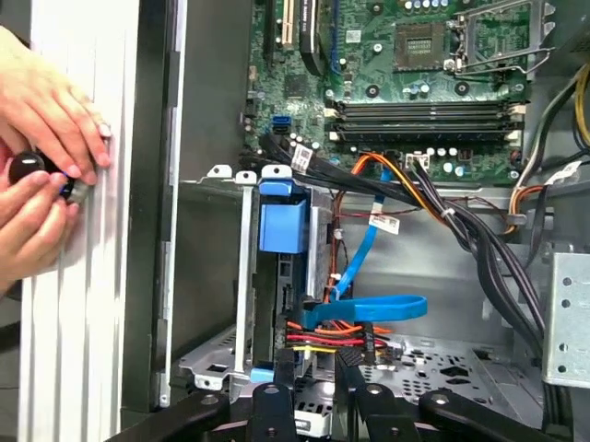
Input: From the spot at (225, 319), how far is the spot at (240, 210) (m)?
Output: As the crow flies, the spot at (225, 319) to the spot at (240, 210) is 0.106 metres.
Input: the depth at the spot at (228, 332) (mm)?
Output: Seen from the camera, the spot at (228, 332) lies at a depth of 291 millimetres.
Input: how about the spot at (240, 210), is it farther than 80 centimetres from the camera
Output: no
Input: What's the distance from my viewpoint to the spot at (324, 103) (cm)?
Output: In camera coordinates, the spot at (324, 103) has a depth of 33.9 centimetres.
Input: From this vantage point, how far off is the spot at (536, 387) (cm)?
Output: The spot at (536, 387) appears at a camera distance of 25.5 centimetres.
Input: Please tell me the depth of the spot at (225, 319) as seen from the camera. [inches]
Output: The depth of the spot at (225, 319) is 13.0 inches.
